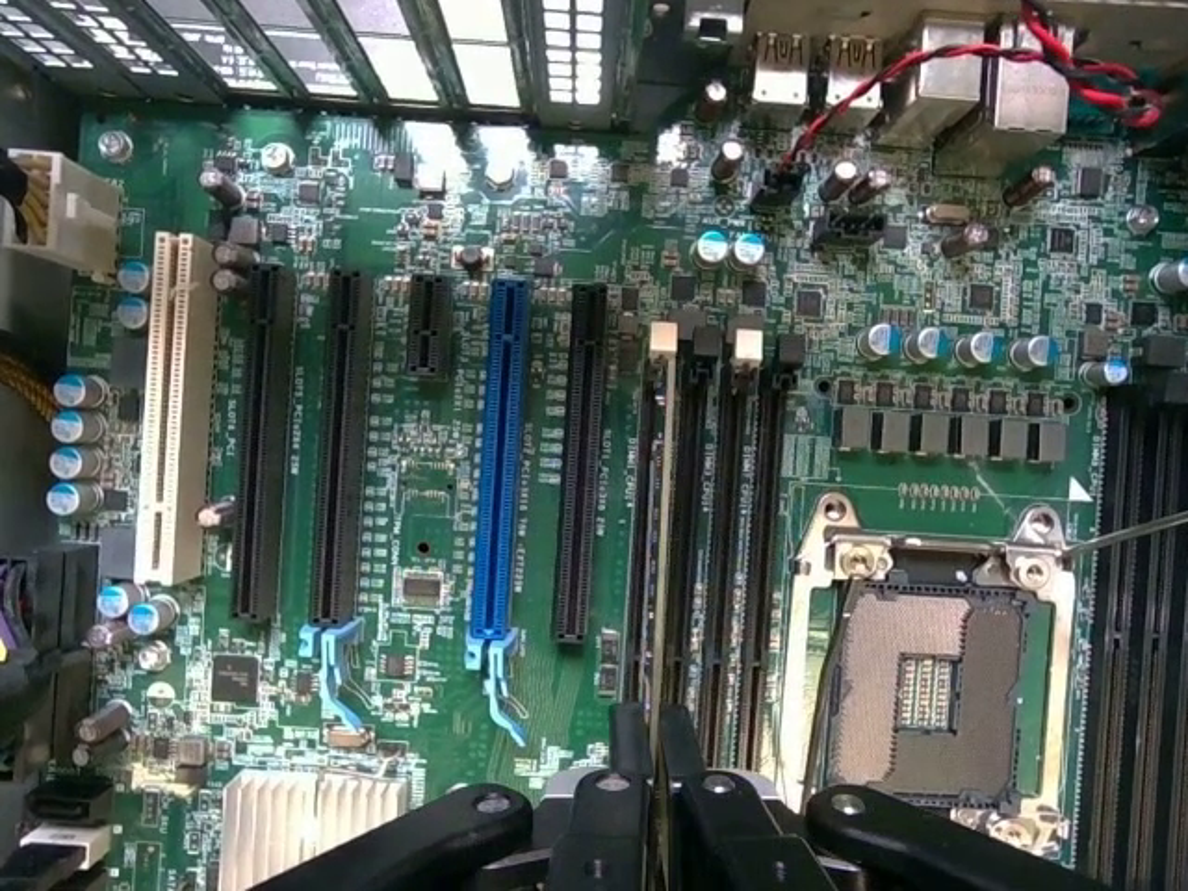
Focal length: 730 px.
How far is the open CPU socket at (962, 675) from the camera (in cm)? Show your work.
Physical span ≈ 7.8 cm
Opposite edges: (784, 666), (1070, 681)
Span in the image = √((1070 − 784)² + (681 − 666)²) = 286 px
Depth = focal length × physical span ÷ span in the image = 730 × 7.8 ÷ 286 = 19.9 cm
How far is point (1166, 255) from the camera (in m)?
0.20
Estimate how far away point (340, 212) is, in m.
0.19
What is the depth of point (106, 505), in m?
0.19
